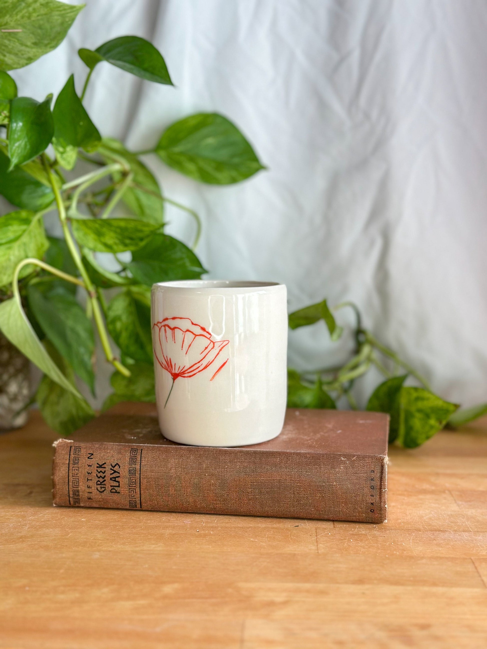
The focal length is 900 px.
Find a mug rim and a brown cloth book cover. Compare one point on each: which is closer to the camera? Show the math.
Mug rim: at (215, 285), depth ≈ 60.1 cm
Brown cloth book cover: at (229, 476), depth ≈ 53.2 cm
Comparison: 53.2 < 60.1
Answer: brown cloth book cover
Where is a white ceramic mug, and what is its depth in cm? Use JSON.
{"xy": [219, 360], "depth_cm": 53.8}
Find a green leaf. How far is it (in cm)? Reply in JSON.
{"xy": [208, 149], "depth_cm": 72.4}
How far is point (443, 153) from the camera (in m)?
0.719
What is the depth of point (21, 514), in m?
0.543
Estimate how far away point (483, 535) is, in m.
0.520
